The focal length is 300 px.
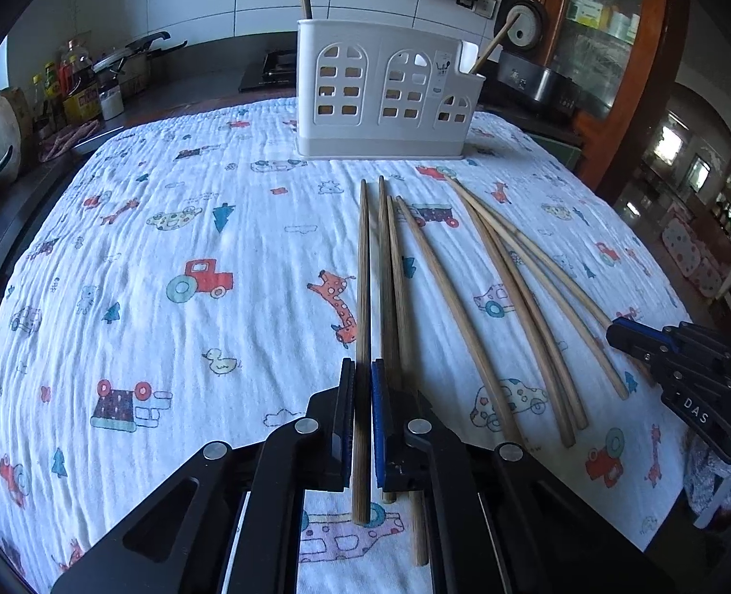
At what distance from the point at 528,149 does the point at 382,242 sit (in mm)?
402

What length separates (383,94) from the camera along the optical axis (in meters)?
0.225

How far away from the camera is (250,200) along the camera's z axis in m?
0.214

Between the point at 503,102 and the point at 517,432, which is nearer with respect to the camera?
the point at 517,432

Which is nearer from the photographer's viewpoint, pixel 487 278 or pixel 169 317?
pixel 169 317

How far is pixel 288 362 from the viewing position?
141 millimetres

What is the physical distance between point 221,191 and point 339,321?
0.536 feet

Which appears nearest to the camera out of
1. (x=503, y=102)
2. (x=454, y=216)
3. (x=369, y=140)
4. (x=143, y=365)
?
(x=143, y=365)

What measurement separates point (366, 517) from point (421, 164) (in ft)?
0.992

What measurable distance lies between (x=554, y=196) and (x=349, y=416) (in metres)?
0.356

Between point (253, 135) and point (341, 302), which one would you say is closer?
point (341, 302)

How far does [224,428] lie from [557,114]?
1201mm

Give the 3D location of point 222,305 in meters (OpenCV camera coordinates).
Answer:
(-0.081, 0.005, 0.155)

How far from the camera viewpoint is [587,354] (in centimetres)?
16.1

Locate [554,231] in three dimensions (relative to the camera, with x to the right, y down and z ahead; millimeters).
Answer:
(186, -64, 245)

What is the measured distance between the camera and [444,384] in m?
0.143

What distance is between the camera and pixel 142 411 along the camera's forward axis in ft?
0.360

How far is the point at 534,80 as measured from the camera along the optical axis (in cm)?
66.9

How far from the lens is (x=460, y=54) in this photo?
0.199m

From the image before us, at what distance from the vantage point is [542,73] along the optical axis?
633mm

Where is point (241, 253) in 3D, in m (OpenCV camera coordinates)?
(-0.080, -0.028, 0.180)

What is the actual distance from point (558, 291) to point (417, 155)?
0.201 m

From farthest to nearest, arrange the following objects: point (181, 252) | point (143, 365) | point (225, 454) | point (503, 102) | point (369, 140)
point (503, 102), point (369, 140), point (181, 252), point (143, 365), point (225, 454)
